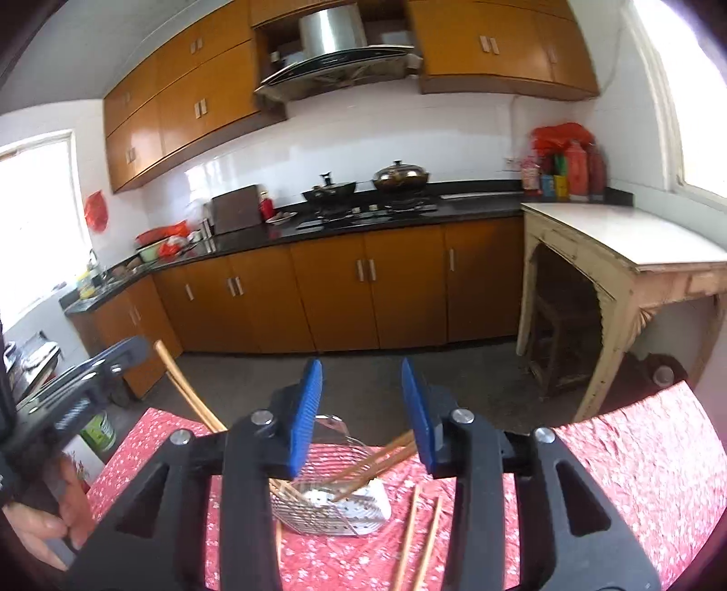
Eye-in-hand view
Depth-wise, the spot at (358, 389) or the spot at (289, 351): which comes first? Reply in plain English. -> The spot at (358, 389) is closer.
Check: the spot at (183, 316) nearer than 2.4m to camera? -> Yes
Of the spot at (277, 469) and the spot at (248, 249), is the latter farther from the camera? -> Yes
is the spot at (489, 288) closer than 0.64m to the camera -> No
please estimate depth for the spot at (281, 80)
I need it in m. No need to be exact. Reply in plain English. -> 1.1m, roughly.
